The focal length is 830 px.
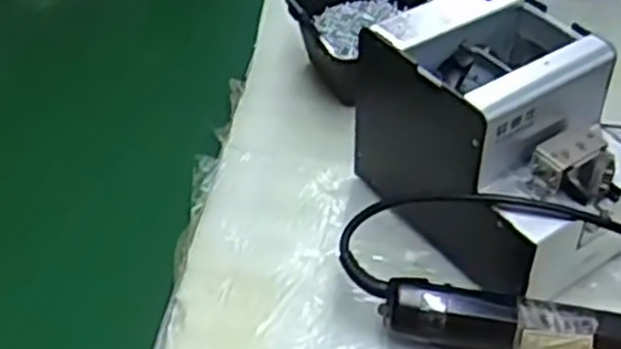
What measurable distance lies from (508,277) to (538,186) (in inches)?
2.49

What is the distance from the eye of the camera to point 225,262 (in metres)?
0.59

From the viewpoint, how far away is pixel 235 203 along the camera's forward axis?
63.3cm

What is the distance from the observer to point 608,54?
0.54m

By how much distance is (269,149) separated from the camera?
67.8cm

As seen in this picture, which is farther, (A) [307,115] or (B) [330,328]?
(A) [307,115]

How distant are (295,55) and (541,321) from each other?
378 millimetres

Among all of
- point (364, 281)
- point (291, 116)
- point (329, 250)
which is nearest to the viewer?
point (364, 281)

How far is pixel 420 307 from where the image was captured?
51.7 cm

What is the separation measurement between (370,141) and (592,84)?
0.17 m

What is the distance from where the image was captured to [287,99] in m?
0.74

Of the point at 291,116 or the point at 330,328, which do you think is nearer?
the point at 330,328

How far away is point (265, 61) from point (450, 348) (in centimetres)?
37.3

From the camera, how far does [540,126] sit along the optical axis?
528 mm

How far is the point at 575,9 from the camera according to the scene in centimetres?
83.6

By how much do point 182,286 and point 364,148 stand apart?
0.17 metres

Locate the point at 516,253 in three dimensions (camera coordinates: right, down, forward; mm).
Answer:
(130, 50, 516)

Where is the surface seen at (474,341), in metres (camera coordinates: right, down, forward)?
(0.102, 0.104, 0.511)

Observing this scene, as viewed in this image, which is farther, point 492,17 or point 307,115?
point 307,115

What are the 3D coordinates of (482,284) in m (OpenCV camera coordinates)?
(0.117, 0.075, 0.560)

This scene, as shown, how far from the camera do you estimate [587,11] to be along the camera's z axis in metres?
0.83

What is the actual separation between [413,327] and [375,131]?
15.6 cm

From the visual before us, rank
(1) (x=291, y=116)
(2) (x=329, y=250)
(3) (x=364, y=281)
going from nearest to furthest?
1. (3) (x=364, y=281)
2. (2) (x=329, y=250)
3. (1) (x=291, y=116)
